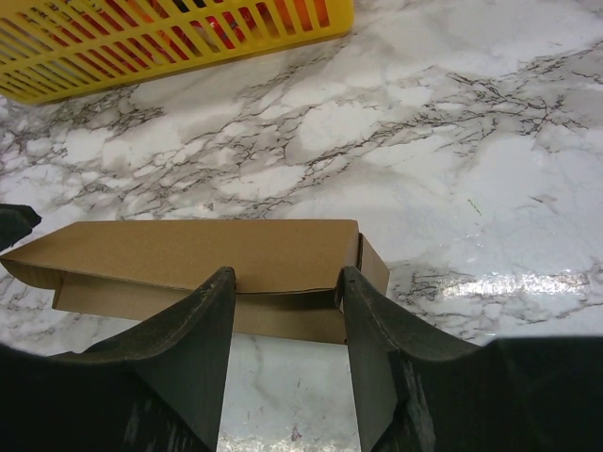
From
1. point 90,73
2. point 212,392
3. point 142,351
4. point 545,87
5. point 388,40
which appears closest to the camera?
point 142,351

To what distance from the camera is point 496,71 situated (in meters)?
0.27

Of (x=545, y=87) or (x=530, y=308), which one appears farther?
(x=545, y=87)

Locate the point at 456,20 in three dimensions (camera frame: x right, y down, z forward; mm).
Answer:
(120, -163, 288)

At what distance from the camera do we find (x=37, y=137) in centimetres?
40.8

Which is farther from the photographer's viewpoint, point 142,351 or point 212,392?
point 212,392

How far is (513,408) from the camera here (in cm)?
3.4

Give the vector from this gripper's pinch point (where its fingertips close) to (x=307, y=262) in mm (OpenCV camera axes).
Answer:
(8, -6, 3)

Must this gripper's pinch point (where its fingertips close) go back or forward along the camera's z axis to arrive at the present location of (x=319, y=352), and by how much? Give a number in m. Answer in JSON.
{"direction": "forward", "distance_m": 0.101}

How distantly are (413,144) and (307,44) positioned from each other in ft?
0.46

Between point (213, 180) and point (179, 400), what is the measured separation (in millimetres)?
255

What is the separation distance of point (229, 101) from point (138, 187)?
0.382 ft

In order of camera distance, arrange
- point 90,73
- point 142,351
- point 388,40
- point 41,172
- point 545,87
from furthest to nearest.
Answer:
point 41,172, point 90,73, point 388,40, point 545,87, point 142,351

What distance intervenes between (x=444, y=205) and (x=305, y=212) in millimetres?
99

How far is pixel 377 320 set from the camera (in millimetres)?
91

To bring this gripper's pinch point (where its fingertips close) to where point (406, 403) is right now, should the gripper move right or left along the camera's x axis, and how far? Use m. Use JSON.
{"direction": "right", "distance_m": 0.022}

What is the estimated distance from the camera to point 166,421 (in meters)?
0.07

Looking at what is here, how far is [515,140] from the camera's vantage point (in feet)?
0.82

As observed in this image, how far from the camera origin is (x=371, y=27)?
0.31 meters

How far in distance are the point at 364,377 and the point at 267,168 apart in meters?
0.23

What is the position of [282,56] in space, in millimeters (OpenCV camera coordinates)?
(-20, -154, 331)

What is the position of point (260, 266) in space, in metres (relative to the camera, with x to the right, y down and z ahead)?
(-0.018, 0.016, 0.156)

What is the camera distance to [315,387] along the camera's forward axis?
0.804 feet

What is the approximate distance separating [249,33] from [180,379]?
11.77 inches

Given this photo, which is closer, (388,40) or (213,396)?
(213,396)

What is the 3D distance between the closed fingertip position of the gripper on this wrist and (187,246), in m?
0.06

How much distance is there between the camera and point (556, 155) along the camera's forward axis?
0.24 meters
